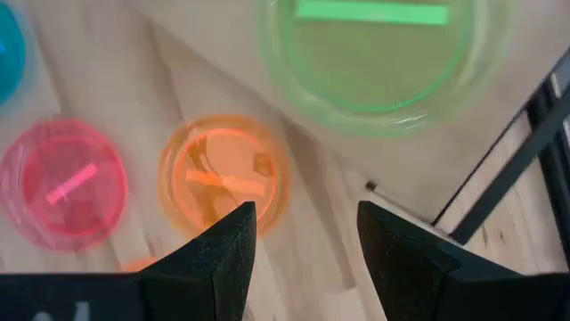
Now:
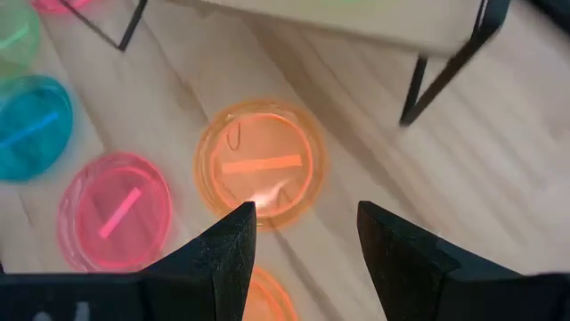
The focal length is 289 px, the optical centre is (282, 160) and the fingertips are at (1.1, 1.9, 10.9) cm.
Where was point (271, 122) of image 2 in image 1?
[246, 143]
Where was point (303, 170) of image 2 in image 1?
[262, 200]
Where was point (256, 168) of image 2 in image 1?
[219, 184]
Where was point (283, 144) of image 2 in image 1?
[252, 169]
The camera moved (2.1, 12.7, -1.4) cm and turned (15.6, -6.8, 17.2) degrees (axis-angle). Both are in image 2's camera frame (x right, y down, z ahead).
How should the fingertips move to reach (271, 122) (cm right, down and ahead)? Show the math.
Same point in image 1: (246, 143)
Lens distortion: small
Corrected for the turn = (246, 143) rotated by (-15.6, 6.8, -17.2) degrees = (288, 228)
Parallax in y = 228 - 122 = 106 px
Pixels from centre = 228 - 160 = 68 px
Depth = (focal length · move down - pixels from centre · move ahead) / parallax = (289 · 12.7 - 68 · (-1.4)) / 106 = (3670.3 - (-95.2)) / 106 = 3765.5 / 106 = 35.5 cm
Right of the camera = (x - centre x) · depth / focal length = (271 - 282) · 35.5 / 289 = -1.4 cm
Down from the camera = (y - centre y) · depth / focal length = (122 - 160) · 35.5 / 289 = -4.7 cm
From the fingertips = (right, down, depth) - fingertips = (-1.4, -4.7, 35.5) - (1.1, 1.9, 10.9) = (-2.5, -6.6, 24.6) cm
Between the fingers? no
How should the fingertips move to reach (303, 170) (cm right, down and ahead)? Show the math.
Same point in image 1: (262, 200)
Lens distortion: small
Corrected for the turn = (262, 200) rotated by (-15.6, 6.8, -17.2) degrees = (322, 284)
Parallax in y = 284 - 170 = 114 px
Pixels from centre = 284 - 160 = 124 px
Depth = (focal length · move down - pixels from centre · move ahead) / parallax = (289 · 12.7 - 124 · (-1.4)) / 114 = (3670.3 - (-173.6)) / 114 = 3843.9 / 114 = 33.7 cm
Right of the camera = (x - centre x) · depth / focal length = (303 - 282) · 33.7 / 289 = 2.4 cm
Down from the camera = (y - centre y) · depth / focal length = (170 - 160) · 33.7 / 289 = 1.2 cm
From the fingertips = (right, down, depth) - fingertips = (2.4, 1.2, 33.7) - (1.1, 1.9, 10.9) = (1.3, -0.7, 22.8) cm
Between the fingers? no
